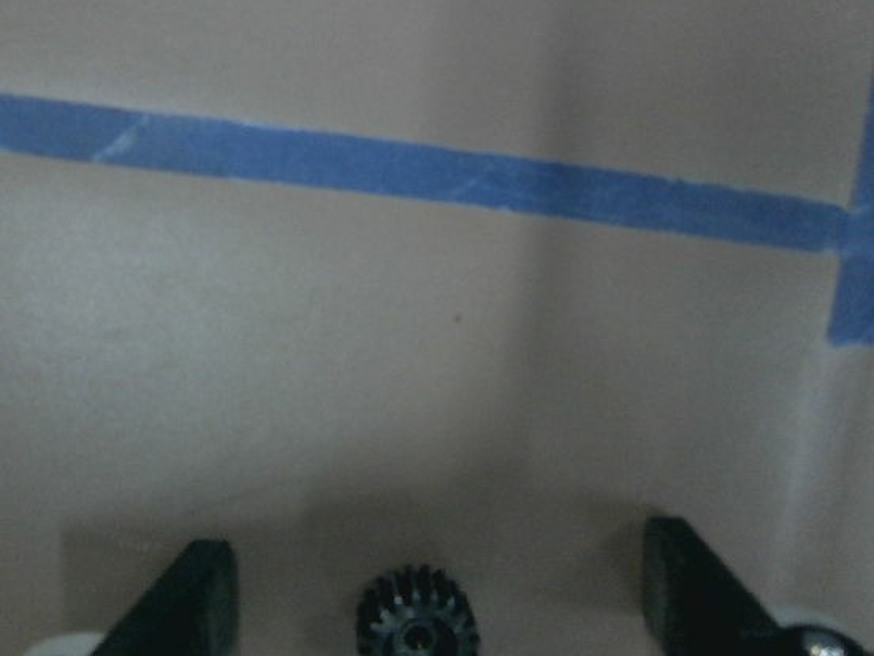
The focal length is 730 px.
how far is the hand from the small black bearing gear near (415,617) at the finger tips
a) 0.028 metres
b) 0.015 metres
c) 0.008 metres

a

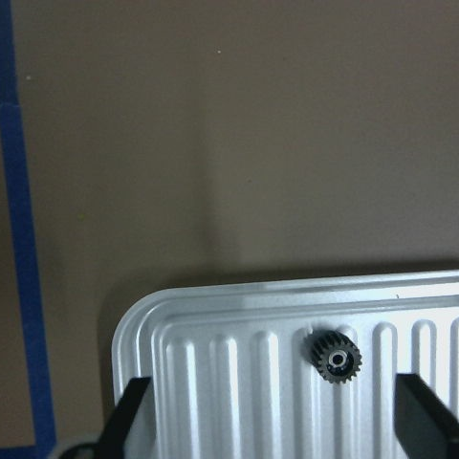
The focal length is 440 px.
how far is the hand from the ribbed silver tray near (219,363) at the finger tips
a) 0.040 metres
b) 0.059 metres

b

